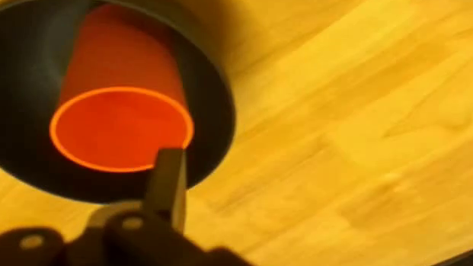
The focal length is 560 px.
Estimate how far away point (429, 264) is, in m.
0.587
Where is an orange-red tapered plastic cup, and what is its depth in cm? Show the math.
Position in the image: (121, 118)
Edge pixels: (65, 75), (188, 111)
Size in the image = √((188 - 65)² + (111 - 75)²) = 128 px
Real size ≈ 7.5 cm
Depth = focal length × real size / size in the image = 560 × 7.5 / 128 = 32.8 cm
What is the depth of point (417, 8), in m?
0.376
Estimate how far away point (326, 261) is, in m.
0.584
